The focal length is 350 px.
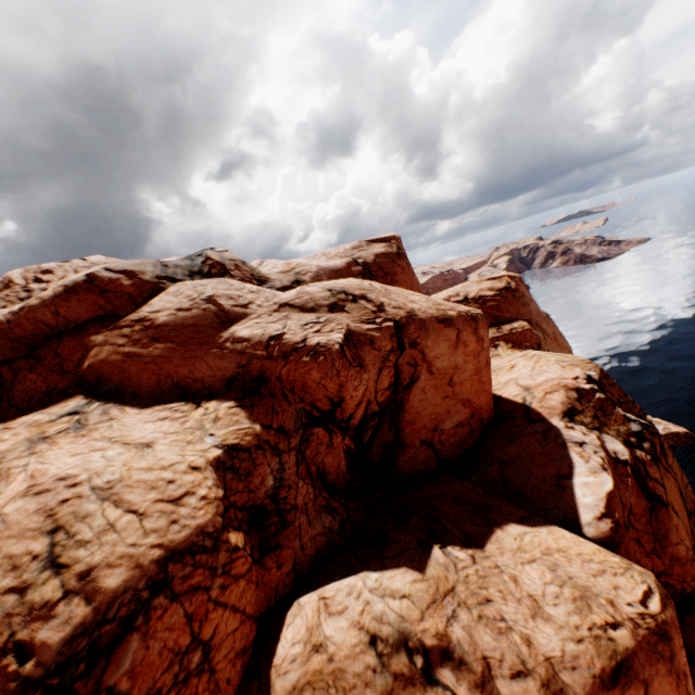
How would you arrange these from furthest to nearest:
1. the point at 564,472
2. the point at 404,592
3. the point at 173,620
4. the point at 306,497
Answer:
the point at 564,472 → the point at 306,497 → the point at 404,592 → the point at 173,620

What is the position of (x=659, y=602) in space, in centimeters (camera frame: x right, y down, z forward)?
(1082, 882, 1204)

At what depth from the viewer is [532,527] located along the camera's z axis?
14805mm

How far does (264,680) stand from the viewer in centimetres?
959

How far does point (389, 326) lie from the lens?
19.0 meters

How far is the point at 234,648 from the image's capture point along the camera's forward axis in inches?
376

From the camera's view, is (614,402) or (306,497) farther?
(614,402)

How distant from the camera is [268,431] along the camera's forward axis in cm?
1474

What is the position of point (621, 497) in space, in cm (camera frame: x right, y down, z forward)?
(1304, 715, 1653)

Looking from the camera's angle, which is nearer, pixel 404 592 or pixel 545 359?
pixel 404 592

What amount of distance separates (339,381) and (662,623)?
45.7 feet

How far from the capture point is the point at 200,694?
8.44 meters

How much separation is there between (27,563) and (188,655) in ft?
13.8

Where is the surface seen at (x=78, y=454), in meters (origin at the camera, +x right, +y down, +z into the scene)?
(-8.73, 3.47, 11.28)

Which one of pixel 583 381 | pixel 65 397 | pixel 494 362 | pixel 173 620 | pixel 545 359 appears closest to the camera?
pixel 173 620

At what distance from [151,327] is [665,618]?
2331 cm

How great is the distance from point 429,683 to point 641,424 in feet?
63.5

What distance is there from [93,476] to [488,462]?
19320 mm

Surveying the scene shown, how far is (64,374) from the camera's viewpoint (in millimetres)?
15891

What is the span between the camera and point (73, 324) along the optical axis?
1772 cm

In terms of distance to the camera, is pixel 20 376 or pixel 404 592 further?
pixel 20 376

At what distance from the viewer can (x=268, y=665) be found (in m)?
9.88

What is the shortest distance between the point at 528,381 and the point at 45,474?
2571 centimetres
